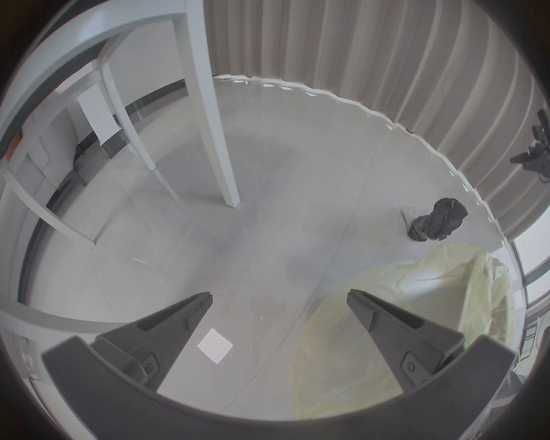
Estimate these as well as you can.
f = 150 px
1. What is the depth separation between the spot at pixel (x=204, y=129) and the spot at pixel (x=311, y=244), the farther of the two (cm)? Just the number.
13.6
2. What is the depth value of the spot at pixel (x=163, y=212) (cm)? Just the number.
34.0
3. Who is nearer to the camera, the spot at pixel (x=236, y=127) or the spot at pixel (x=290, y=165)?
spot at pixel (x=290, y=165)
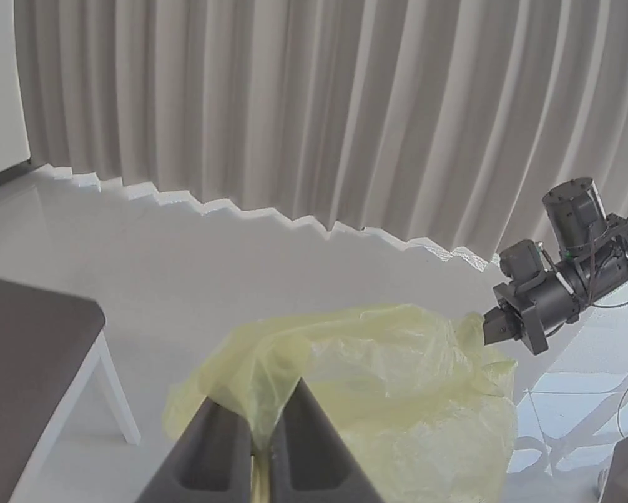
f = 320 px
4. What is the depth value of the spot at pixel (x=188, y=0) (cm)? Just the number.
104.2
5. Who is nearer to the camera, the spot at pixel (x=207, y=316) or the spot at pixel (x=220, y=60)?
spot at pixel (x=207, y=316)
